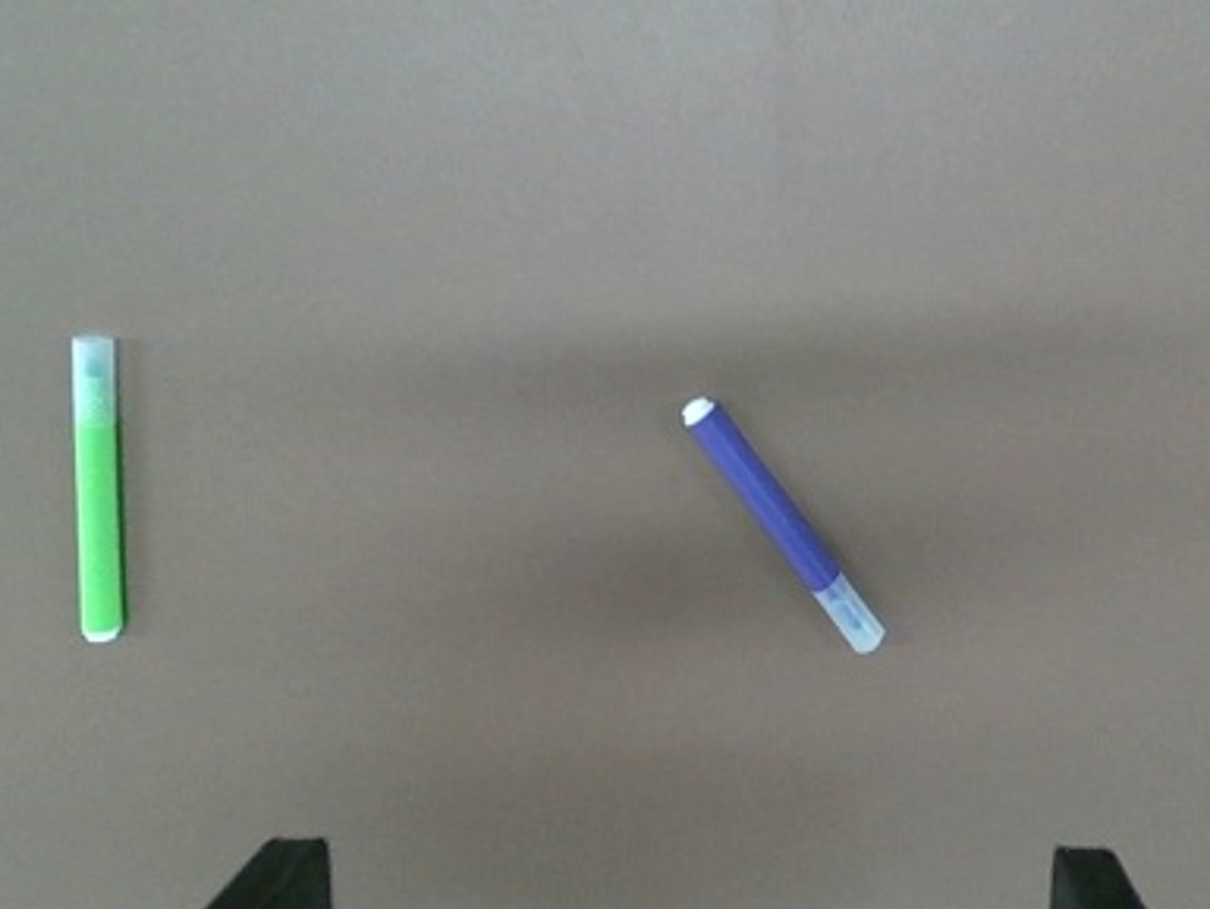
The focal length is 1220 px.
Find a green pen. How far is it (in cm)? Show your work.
Pixel: (99, 482)
Edges: (93, 334), (104, 642)
Size in the image = √((104 - 93)² + (642 - 334)²) = 308 px
Real size ≈ 13.4 cm
Depth = focal length × real size / size in the image = 1220 × 13.4 / 308 = 53.1 cm
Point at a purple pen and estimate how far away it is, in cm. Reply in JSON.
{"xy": [787, 520], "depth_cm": 51.3}
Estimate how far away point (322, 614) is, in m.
0.53
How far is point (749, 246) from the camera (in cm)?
49.7
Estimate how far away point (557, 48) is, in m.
0.48
